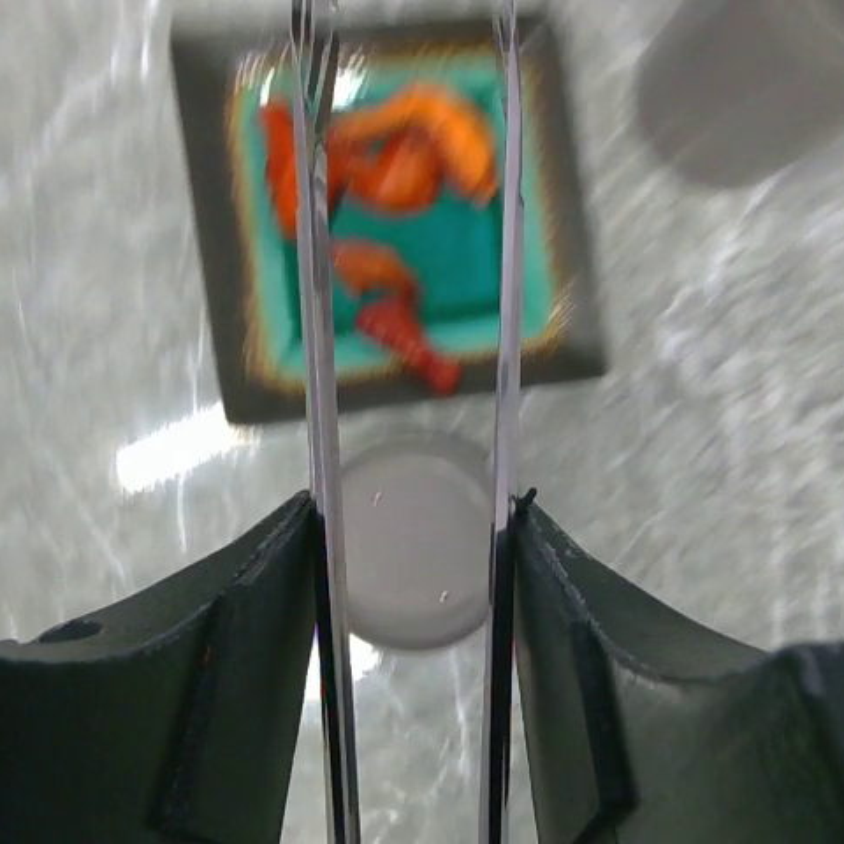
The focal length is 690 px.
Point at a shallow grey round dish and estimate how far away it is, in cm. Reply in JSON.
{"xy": [414, 491], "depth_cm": 38.1}
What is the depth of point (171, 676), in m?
0.067
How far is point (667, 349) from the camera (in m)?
0.406
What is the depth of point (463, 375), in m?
0.369
